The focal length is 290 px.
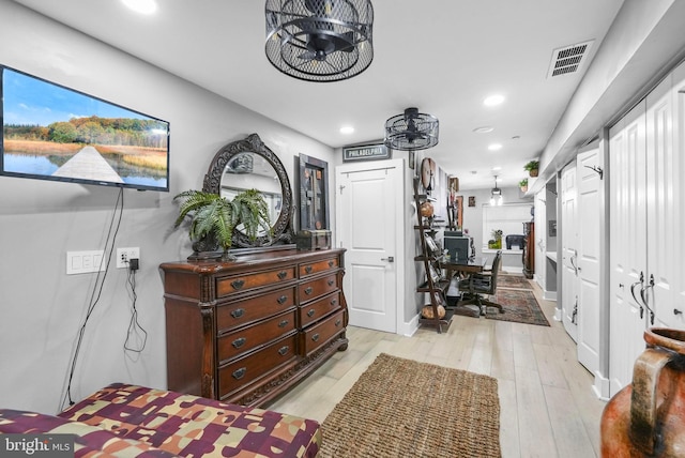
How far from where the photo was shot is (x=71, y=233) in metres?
1.60

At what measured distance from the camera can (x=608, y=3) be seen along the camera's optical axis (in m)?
1.48

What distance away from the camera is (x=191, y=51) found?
186 centimetres

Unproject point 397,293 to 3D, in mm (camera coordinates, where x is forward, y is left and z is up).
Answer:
(3590, -678, -797)

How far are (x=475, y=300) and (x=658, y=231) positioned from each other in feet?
10.6

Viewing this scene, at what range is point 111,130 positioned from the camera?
1665 millimetres

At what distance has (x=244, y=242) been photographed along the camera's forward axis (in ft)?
8.29

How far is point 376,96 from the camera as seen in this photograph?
2.53m

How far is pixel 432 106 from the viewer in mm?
2750

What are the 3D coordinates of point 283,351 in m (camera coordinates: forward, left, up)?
(2.30, 0.47, -0.97)

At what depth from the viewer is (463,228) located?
29.5 feet

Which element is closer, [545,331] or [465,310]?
[545,331]

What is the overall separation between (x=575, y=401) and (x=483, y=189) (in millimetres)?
7479

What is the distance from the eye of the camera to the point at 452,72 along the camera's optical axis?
7.03 ft

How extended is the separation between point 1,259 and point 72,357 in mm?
618

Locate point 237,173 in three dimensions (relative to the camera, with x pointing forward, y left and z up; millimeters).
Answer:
(2562, 926, 484)

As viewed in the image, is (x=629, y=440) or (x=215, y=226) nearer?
(x=629, y=440)

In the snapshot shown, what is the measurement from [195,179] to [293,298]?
1220 mm

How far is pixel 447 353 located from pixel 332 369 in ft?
4.09

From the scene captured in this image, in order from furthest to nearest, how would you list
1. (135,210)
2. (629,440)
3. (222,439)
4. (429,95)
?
(429,95)
(135,210)
(222,439)
(629,440)

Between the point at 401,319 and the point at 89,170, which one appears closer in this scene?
the point at 89,170

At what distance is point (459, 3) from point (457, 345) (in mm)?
3133

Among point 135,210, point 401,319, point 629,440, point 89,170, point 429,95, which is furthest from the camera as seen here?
point 401,319
